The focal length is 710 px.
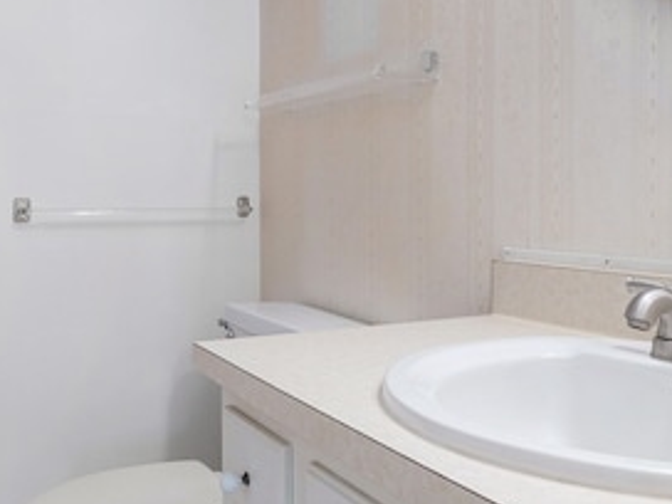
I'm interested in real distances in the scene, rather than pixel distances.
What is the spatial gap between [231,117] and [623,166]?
129 centimetres

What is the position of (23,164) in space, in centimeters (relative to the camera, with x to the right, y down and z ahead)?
(-80, -23, 179)

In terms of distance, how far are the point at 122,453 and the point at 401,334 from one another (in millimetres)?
1190

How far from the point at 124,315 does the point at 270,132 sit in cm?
66

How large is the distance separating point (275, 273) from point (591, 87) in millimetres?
1184

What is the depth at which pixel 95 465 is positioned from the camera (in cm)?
195

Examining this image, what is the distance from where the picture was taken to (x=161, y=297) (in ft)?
6.60

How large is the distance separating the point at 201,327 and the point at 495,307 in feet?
3.49

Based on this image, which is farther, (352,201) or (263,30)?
(263,30)

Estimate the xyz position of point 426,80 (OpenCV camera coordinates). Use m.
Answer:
(0.19, -0.36, 1.45)

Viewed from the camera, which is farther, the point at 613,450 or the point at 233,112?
the point at 233,112

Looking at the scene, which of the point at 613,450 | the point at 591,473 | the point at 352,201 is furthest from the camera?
the point at 352,201

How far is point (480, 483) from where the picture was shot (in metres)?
0.57

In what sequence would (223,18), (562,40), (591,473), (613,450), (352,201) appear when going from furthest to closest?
(223,18) > (352,201) > (562,40) > (613,450) > (591,473)

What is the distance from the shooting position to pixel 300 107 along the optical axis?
1915 millimetres

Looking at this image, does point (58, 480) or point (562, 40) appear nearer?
point (562, 40)

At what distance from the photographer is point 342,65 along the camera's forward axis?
5.72 ft

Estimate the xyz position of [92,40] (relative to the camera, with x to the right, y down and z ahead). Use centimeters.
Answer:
(-65, -57, 186)

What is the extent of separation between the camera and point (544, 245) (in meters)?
1.20

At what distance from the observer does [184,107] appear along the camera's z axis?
2.00 m

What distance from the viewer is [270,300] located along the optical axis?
2.11m

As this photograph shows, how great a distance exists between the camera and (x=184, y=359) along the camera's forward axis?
2.05m

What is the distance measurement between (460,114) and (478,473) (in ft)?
3.02
